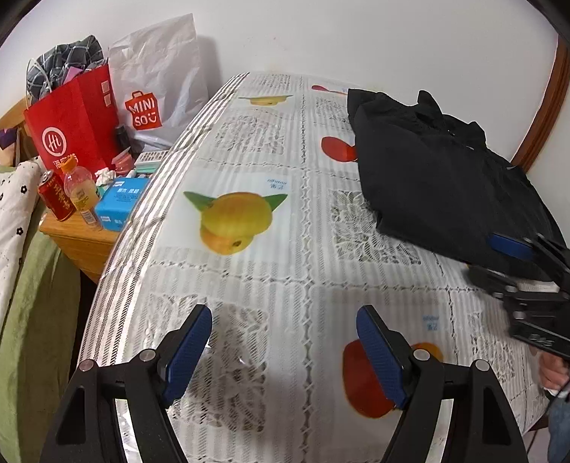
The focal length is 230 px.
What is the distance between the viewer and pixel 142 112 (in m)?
0.391

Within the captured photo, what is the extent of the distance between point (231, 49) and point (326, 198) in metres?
0.475

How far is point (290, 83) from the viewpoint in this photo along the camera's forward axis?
387mm

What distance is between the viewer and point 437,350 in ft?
0.392

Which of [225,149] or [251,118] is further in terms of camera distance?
[251,118]

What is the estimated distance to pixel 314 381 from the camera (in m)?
0.106

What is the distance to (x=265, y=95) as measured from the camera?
328mm

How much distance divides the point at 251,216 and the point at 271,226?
0.018m

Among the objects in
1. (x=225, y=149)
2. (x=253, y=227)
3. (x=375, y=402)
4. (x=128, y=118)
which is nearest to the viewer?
(x=375, y=402)

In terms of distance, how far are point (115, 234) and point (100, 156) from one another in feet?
0.668

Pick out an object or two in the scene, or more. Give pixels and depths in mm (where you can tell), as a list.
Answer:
- counter (272, 286): 139 mm
- folded black garment (439, 181)

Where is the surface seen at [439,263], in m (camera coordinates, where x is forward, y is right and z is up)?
(0.163, 0.129, -0.025)

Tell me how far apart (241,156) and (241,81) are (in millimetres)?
284

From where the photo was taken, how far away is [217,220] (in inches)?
6.53

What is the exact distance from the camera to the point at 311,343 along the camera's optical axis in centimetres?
12.0

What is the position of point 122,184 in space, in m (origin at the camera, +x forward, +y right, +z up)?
(0.339, -0.290, 0.090)

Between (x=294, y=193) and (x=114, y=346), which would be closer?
(x=114, y=346)

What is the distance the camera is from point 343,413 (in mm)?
95
